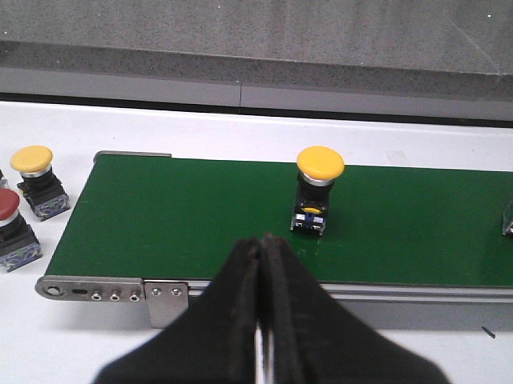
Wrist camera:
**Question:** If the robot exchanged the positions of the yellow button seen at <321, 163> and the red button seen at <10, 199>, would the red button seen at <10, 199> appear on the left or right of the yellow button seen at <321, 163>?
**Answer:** right

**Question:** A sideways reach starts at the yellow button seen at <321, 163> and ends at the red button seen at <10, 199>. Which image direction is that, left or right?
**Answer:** left

